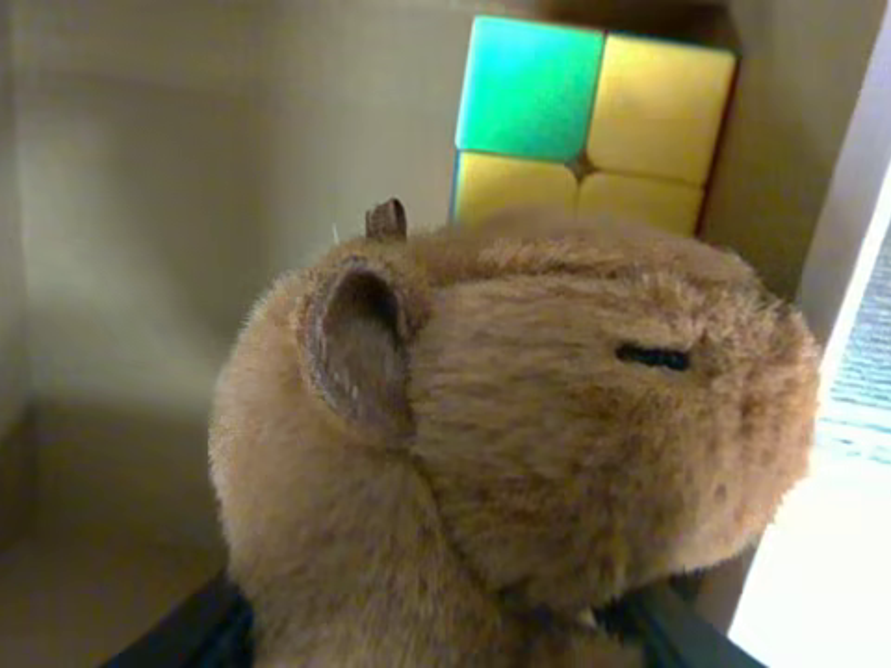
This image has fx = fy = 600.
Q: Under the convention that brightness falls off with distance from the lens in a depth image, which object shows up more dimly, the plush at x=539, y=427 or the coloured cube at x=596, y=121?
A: the coloured cube
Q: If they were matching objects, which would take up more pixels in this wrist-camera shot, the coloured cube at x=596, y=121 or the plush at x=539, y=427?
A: the plush
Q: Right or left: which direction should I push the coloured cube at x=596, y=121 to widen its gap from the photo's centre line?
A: right
